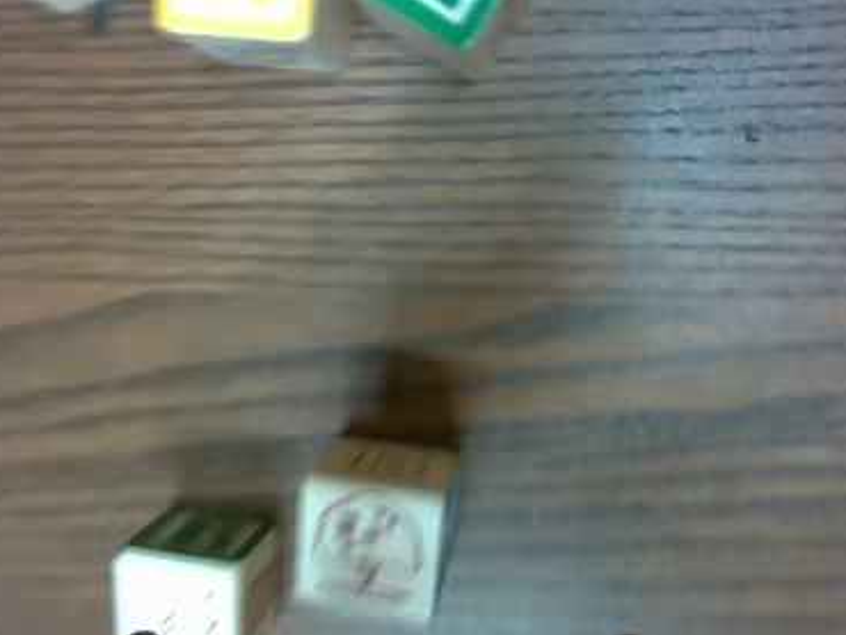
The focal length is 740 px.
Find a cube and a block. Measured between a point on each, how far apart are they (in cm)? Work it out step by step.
Cube: pixel (261, 30), depth: about 13.6 cm
Block: pixel (195, 567), depth: about 16.6 cm
Gap across the image: about 10.7 cm
Depth gap = 16.6 - 13.6 = 3.0 cm
Distance = sqrt(gap across the image^2 + depth gap^2) = sqrt(10.7^2 + 3.0^2) = 11.1 cm
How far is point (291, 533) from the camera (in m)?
0.192
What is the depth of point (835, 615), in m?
0.167
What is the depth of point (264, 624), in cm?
19.1
